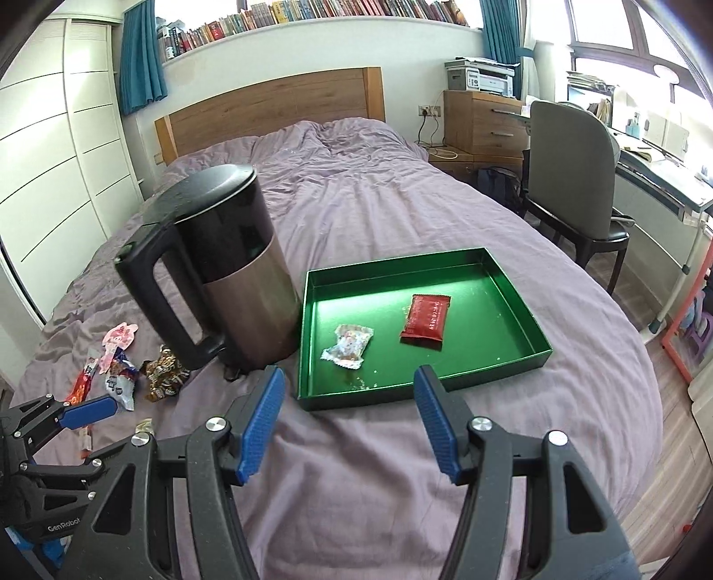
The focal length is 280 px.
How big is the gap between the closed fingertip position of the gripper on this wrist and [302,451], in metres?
0.16

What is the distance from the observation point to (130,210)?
1385 millimetres

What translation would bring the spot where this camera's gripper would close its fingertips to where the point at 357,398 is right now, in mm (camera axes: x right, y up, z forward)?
(9, -66, 141)

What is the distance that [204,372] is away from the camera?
31.9 centimetres

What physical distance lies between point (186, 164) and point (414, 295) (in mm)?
1495

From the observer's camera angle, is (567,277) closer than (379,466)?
No

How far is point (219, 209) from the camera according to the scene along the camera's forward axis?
0.21 metres

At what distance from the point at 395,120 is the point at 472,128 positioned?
53.1 cm

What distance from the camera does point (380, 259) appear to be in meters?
0.42

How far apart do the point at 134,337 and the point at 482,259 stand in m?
0.63

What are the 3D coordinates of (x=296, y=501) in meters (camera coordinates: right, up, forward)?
(-0.047, -0.182, 0.195)

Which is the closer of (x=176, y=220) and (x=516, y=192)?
(x=176, y=220)

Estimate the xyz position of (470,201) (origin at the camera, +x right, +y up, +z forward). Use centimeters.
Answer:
(31.0, 24.6, 61.4)

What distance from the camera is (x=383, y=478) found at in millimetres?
206

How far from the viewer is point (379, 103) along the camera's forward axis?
4.709 ft

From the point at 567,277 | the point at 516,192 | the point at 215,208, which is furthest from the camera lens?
the point at 516,192

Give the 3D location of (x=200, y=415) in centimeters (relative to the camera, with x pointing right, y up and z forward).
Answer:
(-17.5, -13.7, 27.1)

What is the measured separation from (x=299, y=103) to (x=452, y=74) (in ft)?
3.46

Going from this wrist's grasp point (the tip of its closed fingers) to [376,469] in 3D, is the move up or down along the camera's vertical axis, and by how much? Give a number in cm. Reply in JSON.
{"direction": "down", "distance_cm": 11.7}

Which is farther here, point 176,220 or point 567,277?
point 567,277

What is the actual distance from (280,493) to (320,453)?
0.06 m

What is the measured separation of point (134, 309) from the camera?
42.4 centimetres

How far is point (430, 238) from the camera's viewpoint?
489 millimetres

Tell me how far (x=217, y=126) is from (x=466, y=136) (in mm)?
1614

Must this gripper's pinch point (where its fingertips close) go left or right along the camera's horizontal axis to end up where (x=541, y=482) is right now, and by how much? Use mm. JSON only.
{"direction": "right", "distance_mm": 55}

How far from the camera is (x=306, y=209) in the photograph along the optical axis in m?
0.64

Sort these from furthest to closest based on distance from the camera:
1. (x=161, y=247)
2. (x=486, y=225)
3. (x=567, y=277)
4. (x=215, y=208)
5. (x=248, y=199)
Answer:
(x=486, y=225), (x=567, y=277), (x=248, y=199), (x=215, y=208), (x=161, y=247)
